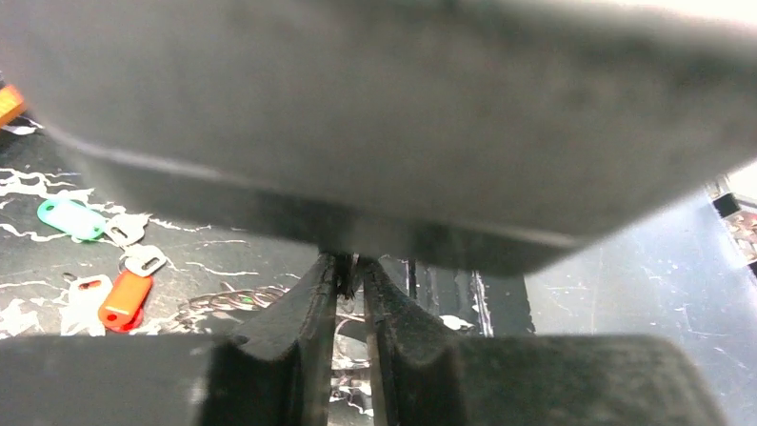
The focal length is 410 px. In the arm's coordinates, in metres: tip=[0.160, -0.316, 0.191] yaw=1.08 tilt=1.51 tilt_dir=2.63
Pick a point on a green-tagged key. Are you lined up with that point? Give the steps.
Green-tagged key: at (75, 219)
Where the gripper would land if it went straight down: (344, 268)
Offset right in the picture: about -0.154 m
Offset up in the picture: about 0.098 m
Picture right, in the arm's axes = (cos(yaw), sin(yaw)) = (cos(1.08), sin(1.08)) = (0.471, 0.882)
Picture up, in the arm's axes = (-sin(yaw), cos(yaw)) = (-0.882, 0.471)
Move = offset right * picture right + offset up * picture up = -0.154 * (0.471, 0.882) + 0.098 * (-0.882, 0.471) = (-0.159, -0.090) m
New position = tip + move = (0.160, -0.316) + (-0.159, -0.090) = (0.001, -0.406) m
Distance to move = sqrt((-0.159)^2 + (-0.090)^2) = 0.183 m
Lined up (within 0.02 m)? 0.183 >= 0.02, so no
